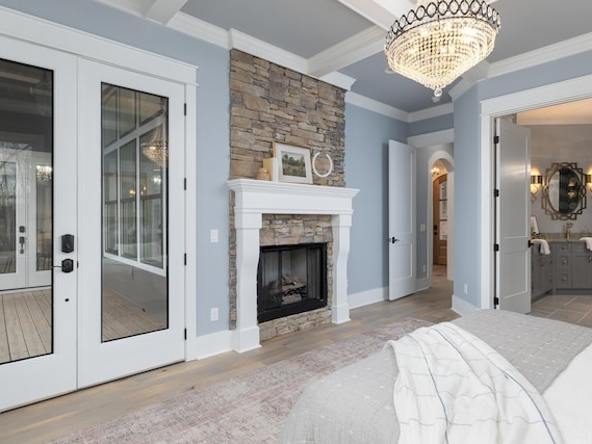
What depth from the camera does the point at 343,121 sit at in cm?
456

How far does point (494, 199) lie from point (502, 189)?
0.15 meters

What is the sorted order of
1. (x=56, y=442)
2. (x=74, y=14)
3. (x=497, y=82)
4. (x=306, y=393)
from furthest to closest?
(x=497, y=82) > (x=74, y=14) > (x=56, y=442) > (x=306, y=393)

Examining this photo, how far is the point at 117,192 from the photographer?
2827mm

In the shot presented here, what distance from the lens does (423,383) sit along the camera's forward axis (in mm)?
1233

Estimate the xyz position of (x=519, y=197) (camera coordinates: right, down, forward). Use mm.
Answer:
(2784, -311, 4594)

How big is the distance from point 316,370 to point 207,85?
263cm

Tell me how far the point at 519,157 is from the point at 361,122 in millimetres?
2028

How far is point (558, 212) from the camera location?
251 inches

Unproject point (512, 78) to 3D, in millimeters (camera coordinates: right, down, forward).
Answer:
(2354, -1564, 4014)

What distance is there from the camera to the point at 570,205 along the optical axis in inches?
249

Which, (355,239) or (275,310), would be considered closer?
(275,310)

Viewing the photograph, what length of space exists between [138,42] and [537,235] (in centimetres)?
652

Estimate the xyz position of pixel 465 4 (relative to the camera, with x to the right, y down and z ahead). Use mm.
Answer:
(822, -1055, 1783)

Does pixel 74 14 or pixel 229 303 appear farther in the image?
pixel 229 303

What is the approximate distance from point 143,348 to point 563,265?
248 inches

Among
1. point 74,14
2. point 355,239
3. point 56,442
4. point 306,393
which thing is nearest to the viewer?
point 306,393

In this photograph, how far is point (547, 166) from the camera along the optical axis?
21.1 ft

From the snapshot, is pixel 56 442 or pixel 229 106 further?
pixel 229 106

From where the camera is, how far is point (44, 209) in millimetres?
2483

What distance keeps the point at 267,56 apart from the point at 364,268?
9.94ft

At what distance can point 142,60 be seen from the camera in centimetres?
286

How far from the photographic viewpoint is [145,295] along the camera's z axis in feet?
9.82
